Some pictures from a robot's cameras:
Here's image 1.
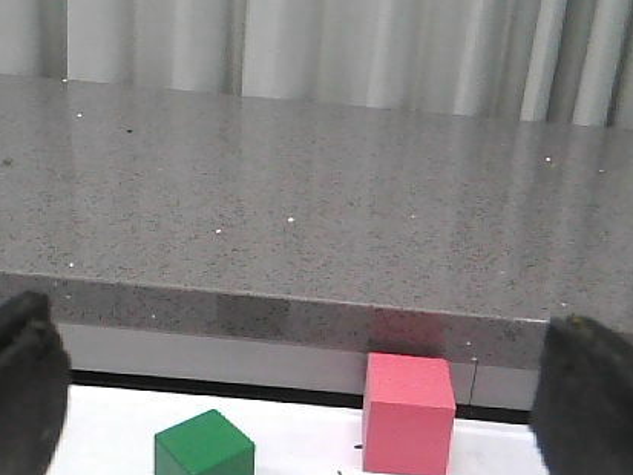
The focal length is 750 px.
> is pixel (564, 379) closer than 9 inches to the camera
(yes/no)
Yes
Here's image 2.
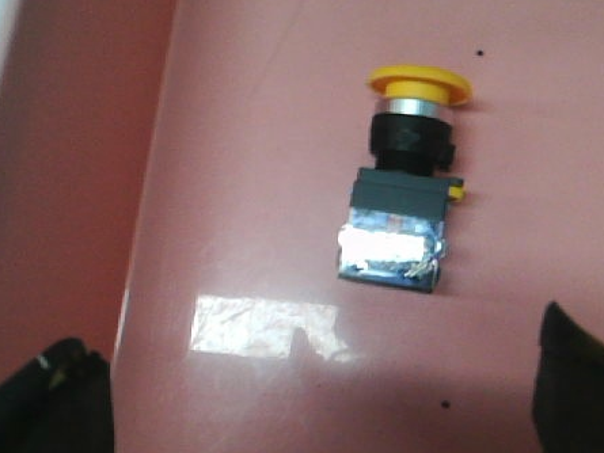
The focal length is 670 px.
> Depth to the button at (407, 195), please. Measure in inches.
9.2 inches
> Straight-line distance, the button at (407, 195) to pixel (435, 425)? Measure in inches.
3.3 inches
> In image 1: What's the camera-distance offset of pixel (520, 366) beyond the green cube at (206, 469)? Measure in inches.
4.7 inches
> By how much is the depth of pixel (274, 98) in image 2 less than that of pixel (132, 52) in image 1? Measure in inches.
35.3 inches
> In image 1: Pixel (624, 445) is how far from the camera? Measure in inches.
3.5 inches
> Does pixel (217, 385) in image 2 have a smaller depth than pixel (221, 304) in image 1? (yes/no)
Yes
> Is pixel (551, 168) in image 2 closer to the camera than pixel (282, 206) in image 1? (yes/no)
Yes
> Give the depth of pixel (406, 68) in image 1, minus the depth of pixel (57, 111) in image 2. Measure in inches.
37.3 inches
